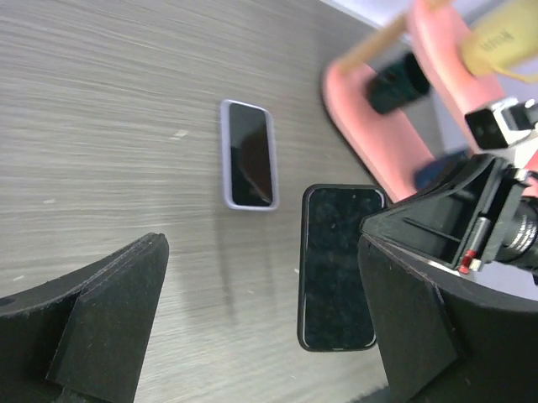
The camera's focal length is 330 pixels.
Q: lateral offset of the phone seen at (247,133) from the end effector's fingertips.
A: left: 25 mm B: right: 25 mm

A

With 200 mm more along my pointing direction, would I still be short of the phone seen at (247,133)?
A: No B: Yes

B

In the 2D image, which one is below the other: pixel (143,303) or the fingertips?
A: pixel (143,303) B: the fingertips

A

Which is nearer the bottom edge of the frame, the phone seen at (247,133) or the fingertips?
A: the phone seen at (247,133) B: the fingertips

B

